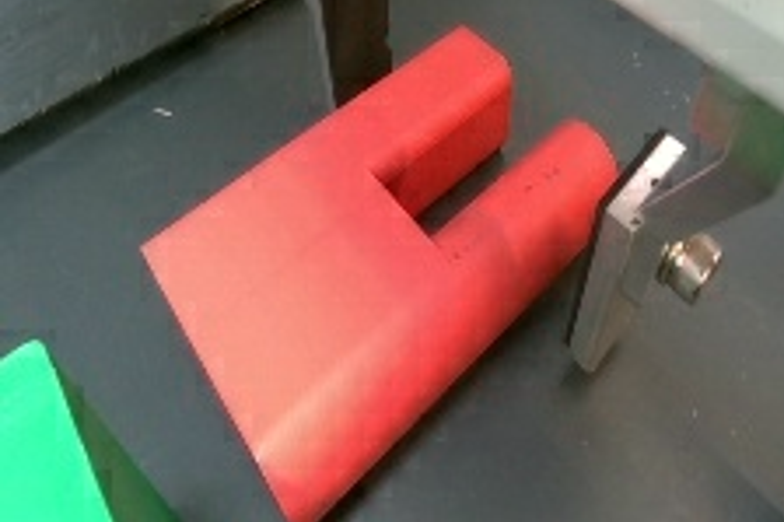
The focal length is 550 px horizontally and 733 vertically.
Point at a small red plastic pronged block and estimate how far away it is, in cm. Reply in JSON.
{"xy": [323, 317], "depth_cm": 11.2}
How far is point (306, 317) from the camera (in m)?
0.11
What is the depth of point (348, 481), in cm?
11.0
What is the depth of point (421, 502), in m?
0.12
